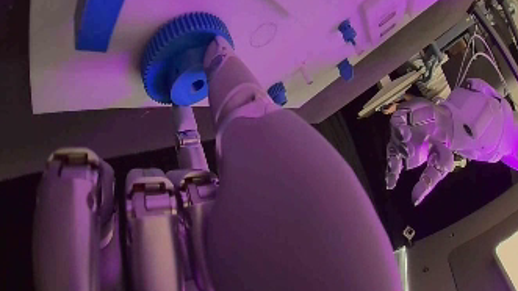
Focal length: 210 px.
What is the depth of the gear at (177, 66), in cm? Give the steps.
Real size ≈ 5.5 cm
Endpoints: (158, 100), (207, 13)
Size in the image = √((207 - 158)² + (100 - 13)²) = 100 px
Depth = focal length × real size / size in the image = 210 × 5.5 / 100 = 11.6 cm
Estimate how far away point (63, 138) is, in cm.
13.5
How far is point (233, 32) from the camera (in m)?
0.13
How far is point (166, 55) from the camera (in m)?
0.11
